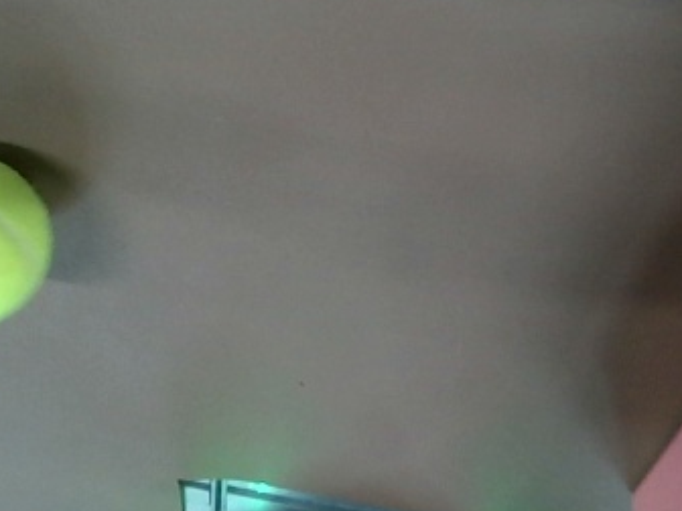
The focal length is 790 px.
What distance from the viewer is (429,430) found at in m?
0.40

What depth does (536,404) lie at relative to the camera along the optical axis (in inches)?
14.41

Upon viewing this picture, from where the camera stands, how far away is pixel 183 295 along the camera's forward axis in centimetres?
34.0

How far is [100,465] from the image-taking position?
1.560ft

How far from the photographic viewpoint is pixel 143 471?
1.552ft

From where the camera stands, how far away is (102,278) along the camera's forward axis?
0.34 m

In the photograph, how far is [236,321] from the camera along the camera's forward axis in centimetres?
35.0
